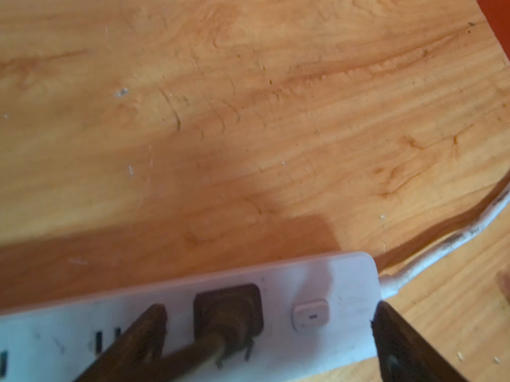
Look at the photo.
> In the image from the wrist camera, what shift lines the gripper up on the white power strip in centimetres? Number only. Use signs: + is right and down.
-9.0, +0.4
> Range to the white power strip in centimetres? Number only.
8.7
